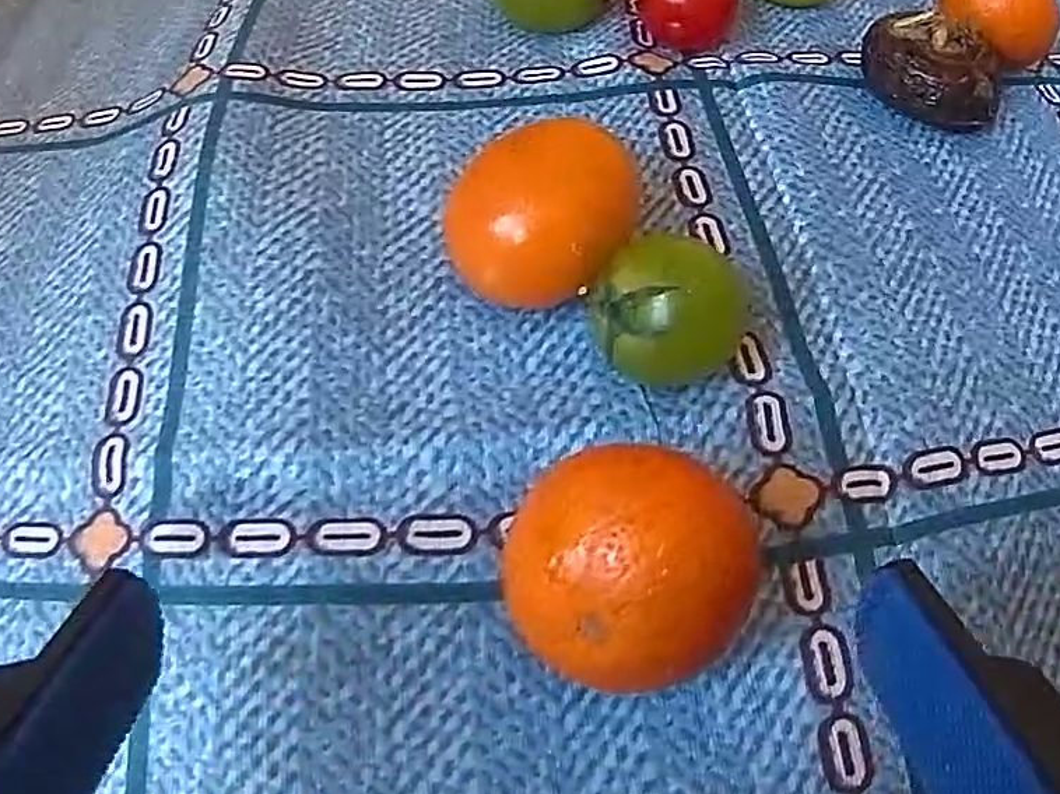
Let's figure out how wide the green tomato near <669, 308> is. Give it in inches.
Probably around 1.1 inches.

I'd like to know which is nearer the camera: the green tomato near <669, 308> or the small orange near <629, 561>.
I'd say the small orange.

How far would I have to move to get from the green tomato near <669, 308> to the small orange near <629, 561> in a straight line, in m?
Looks like 0.053 metres.

